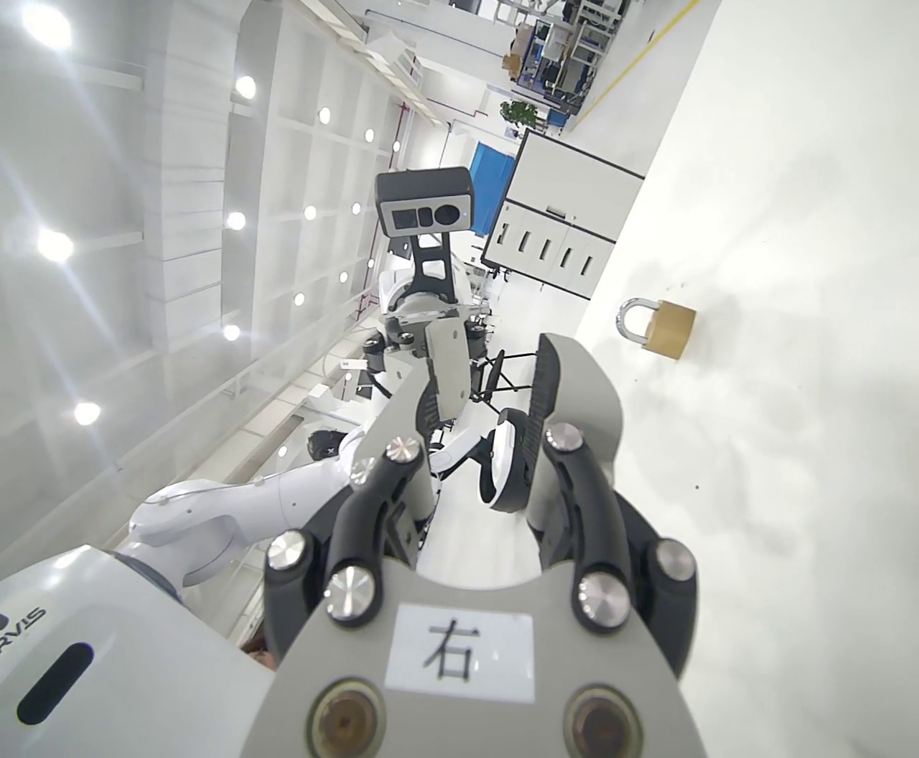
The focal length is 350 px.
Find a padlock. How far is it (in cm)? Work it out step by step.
Position in the image: (668, 330)
Edges: (645, 348), (661, 301)
Size in pixels = √((661 - 645)² + (348 - 301)²) = 50 px
Real size ≈ 4.1 cm
Distance = focal length × real size / size in pixels = 350 × 4.1 / 50 = 28.7 cm
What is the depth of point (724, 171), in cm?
29.2
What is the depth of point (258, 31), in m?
3.109
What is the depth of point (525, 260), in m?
1.950
